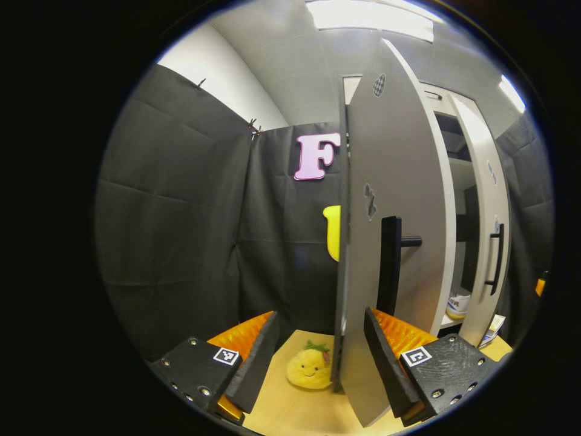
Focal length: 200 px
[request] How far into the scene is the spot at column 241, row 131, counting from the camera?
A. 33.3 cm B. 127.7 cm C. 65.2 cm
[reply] B. 127.7 cm
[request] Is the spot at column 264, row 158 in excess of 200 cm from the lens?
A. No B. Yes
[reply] A. No
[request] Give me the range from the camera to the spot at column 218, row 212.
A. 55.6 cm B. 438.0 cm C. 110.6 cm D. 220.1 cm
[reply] C. 110.6 cm
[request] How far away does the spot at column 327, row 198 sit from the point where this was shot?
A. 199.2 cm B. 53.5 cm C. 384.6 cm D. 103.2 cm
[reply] D. 103.2 cm
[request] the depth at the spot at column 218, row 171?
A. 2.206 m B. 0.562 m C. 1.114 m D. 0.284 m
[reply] C. 1.114 m
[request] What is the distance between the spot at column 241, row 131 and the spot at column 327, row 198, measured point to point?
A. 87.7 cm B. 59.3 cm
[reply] A. 87.7 cm
